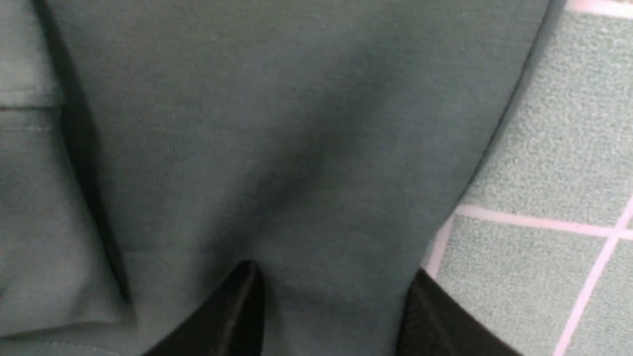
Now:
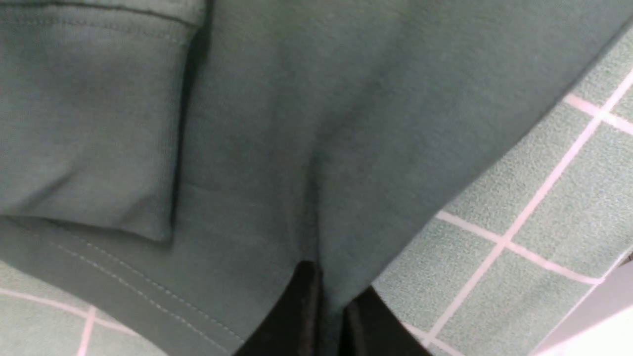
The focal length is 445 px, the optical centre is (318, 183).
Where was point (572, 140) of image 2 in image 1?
[588, 273]
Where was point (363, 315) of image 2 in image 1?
on the gripper
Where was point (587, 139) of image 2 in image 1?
[605, 268]
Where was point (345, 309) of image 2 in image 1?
on the gripper
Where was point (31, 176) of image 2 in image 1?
out of view
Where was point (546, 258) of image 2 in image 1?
out of view
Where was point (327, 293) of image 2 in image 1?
on the gripper
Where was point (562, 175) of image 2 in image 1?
[588, 307]
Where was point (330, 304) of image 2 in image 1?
on the gripper
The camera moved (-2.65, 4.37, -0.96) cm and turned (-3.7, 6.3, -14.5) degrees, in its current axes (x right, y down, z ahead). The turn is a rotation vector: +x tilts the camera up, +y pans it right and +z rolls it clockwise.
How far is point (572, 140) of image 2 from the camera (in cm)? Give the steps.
In image 1: (588, 273)
Lens distortion: small
With the camera's turn undone = (588, 273) rotated by (3.7, -6.3, 14.5) degrees = (497, 294)
Shift in y = 294 - 140 = 154 px
Pixels from centre = 294 - 183 = 111 px
Depth = (focal length * move down - pixels from centre * move ahead) / shift = (445 * 4.37 - 111 * (-0.96)) / 154 = (1944.65 - (-106.56)) / 154 = 2051.21 / 154 = 13.3 cm
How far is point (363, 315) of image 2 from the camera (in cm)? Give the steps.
In image 1: it moves with the camera, so can't triangulate
Depth ≈ 8.7 cm
